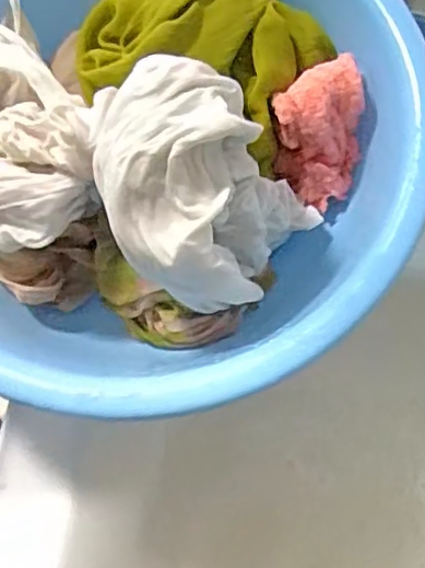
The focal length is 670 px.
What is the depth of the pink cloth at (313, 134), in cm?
44.9
